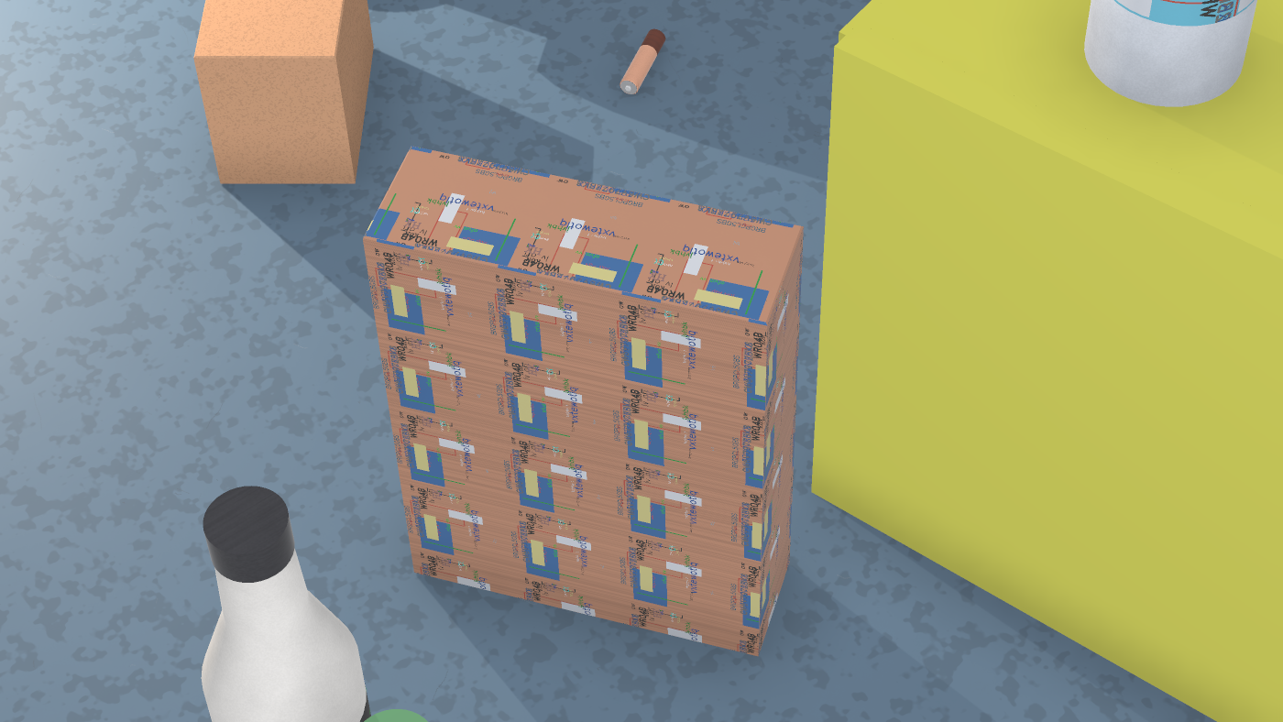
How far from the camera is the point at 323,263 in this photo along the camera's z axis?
49.59 inches

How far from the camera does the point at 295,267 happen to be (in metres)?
1.258

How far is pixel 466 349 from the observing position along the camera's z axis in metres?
0.995

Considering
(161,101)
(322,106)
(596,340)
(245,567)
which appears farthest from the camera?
(161,101)

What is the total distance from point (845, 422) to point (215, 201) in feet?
1.256

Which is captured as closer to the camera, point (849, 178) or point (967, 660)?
point (849, 178)

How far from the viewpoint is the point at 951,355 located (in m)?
1.022

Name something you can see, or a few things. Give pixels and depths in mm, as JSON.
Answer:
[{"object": "battery", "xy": [642, 61], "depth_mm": 1339}]

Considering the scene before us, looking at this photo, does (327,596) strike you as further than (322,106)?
No

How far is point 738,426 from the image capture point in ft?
3.210

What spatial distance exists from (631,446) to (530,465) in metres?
0.054

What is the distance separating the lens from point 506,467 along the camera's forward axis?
41.22 inches

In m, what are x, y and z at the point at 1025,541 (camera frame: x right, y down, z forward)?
(0.167, 0.079, 1.075)

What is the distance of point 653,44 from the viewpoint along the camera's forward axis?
1.348 m

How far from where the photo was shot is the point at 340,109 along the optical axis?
1255mm

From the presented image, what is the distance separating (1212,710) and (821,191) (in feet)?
1.178

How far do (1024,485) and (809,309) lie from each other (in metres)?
0.215

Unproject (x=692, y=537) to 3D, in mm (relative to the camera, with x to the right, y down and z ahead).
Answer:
(22, 75, 1044)
